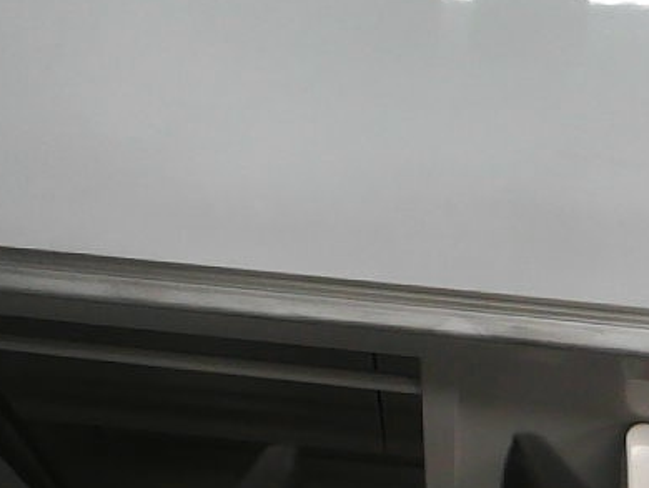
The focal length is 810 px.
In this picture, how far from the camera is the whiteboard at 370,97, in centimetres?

about 30.3cm

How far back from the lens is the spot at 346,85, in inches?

about 12.0in

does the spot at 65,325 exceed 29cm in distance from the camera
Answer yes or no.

yes

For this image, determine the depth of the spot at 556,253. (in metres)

about 0.303m

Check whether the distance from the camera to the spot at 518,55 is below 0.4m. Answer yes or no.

yes

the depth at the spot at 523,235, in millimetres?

about 305mm

